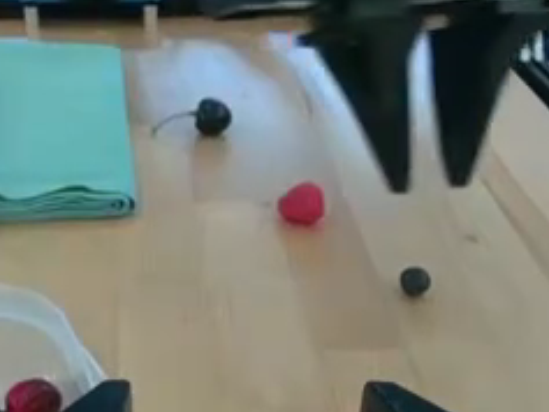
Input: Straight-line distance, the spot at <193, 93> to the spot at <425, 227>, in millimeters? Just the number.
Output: 218
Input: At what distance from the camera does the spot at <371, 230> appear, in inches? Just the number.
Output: 17.9
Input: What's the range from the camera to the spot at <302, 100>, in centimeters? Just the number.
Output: 59.1
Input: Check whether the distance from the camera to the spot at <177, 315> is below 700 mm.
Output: yes
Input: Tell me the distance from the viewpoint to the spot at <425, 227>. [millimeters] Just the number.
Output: 462
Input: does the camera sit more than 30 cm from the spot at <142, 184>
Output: yes
